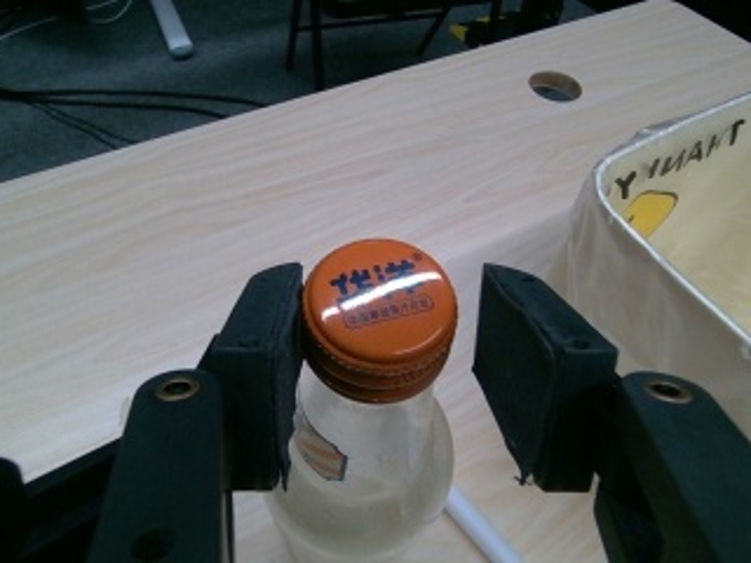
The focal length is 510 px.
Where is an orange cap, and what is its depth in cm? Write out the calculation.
Position in the image: (379, 299)
Endpoints: (380, 240), (380, 402)
Size in pixels = 402 - 240 = 162 px
Physical size ≈ 3.2 cm
Distance from the camera = focal length × physical size / size in pixels = 510 × 3.2 / 162 = 10.1 cm
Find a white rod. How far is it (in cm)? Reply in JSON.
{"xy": [461, 510], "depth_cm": 26.1}
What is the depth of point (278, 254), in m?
0.355
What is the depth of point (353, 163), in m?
0.411
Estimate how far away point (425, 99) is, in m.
0.463
